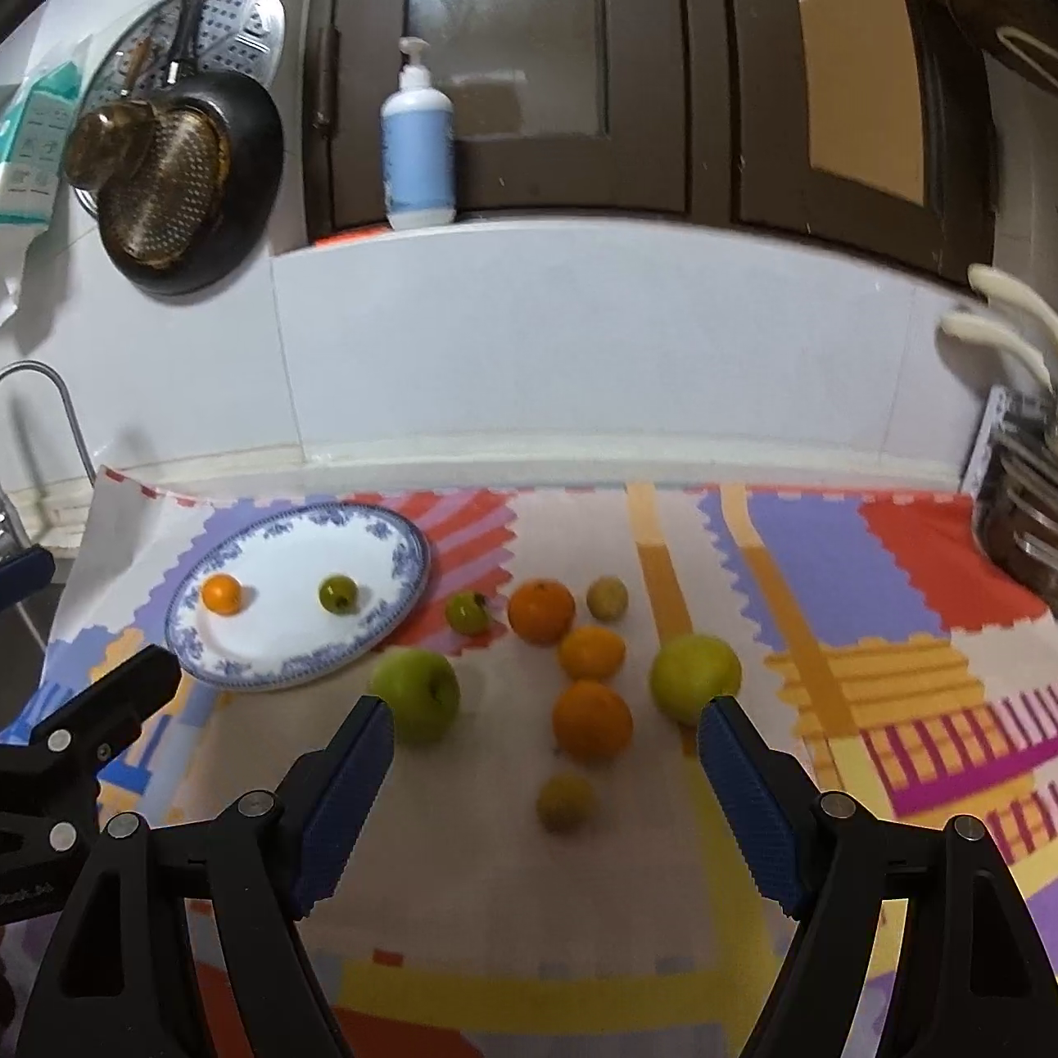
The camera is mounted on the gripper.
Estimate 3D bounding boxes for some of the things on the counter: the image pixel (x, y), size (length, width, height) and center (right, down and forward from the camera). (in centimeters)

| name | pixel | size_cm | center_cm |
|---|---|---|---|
| green apple | [689, 671] | [4.6, 3.1, 4.5] | [8.5, 8.2, 24.2] |

